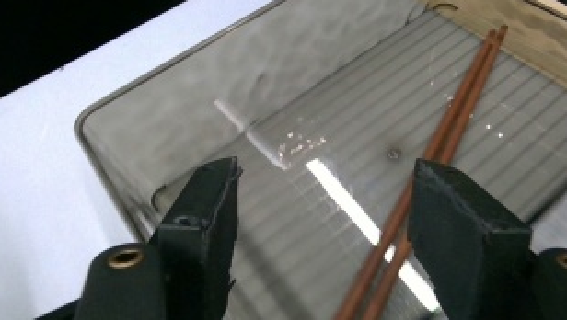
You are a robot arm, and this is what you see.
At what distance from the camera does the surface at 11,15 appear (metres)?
Somewhere near 0.347 metres.
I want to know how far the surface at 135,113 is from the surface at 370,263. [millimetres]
That's roughly 137 millimetres.
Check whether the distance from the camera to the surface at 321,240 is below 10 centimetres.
Nope.
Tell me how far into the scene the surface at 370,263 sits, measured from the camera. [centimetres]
It's roughly 19.5 centimetres from the lens.
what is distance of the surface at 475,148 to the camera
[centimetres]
It's 22.7 centimetres away.
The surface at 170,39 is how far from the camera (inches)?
It's roughly 12.6 inches from the lens.
